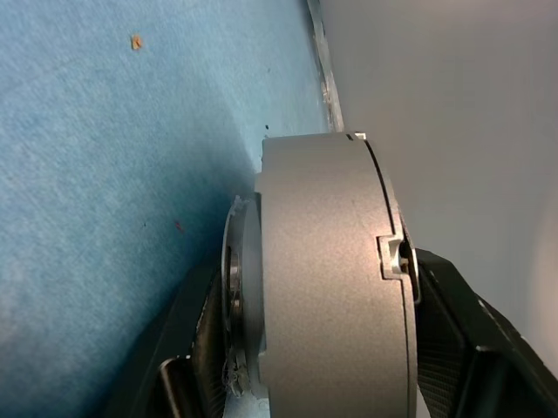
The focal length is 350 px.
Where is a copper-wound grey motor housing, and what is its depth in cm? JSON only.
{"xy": [318, 267], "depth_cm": 6.7}
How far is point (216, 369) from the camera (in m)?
0.075
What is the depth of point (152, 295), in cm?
8.4
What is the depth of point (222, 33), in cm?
16.1
